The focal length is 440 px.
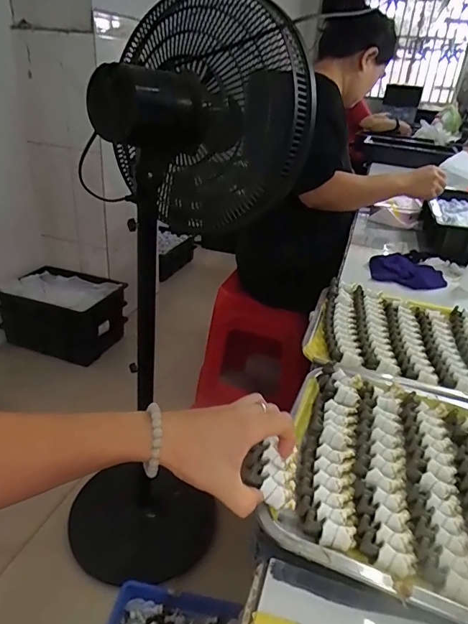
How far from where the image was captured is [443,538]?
362 millimetres

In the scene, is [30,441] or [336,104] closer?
[30,441]

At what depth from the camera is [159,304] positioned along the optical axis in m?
2.62

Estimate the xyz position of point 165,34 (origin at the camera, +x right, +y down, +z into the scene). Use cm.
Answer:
(-12.2, -49.7, 76.8)

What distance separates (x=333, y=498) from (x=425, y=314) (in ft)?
1.41

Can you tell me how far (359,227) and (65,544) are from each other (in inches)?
46.25

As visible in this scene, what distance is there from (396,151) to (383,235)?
1.56 meters

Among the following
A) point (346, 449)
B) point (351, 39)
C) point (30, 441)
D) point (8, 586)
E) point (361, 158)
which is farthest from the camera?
point (361, 158)

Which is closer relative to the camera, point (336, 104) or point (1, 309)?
point (336, 104)

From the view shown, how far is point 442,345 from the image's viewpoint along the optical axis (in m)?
0.64

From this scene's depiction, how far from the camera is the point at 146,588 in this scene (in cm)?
105.3

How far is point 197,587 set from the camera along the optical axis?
106.5 cm

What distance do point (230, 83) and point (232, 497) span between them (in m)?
0.65

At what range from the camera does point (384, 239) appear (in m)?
1.25

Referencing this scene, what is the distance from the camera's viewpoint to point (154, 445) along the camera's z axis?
1.106 feet

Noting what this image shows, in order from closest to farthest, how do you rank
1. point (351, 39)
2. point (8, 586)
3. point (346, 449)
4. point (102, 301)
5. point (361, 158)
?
point (346, 449)
point (8, 586)
point (351, 39)
point (102, 301)
point (361, 158)

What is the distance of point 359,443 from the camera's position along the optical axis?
44.3cm

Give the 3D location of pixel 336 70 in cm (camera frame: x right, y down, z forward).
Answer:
(28.3, -66.7, 117.9)

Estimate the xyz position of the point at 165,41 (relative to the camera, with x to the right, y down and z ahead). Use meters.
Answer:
(-0.124, -0.492, 0.779)

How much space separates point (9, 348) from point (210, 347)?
951mm

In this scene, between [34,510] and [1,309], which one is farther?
[1,309]

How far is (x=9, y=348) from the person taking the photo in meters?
1.85

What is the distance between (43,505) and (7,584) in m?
0.18
